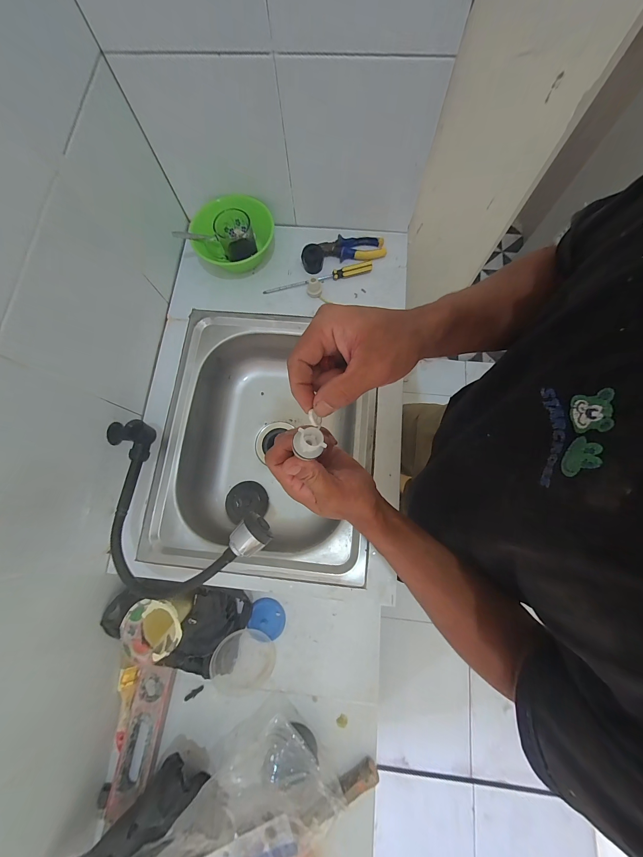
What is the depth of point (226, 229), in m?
0.55
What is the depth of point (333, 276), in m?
0.61
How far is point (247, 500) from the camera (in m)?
0.64
